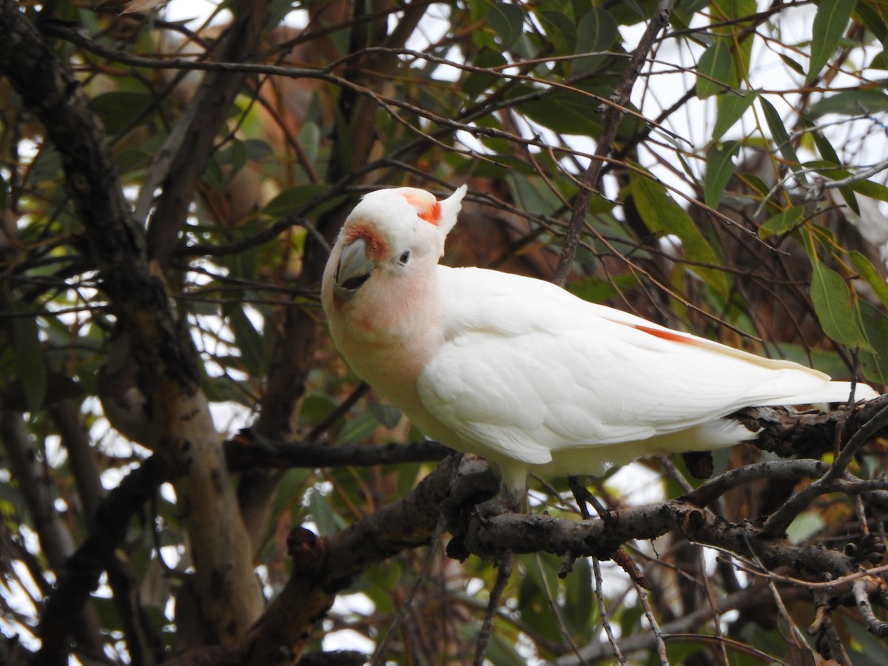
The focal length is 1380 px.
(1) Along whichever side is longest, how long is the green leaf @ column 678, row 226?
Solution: I'd say 9.0 cm.
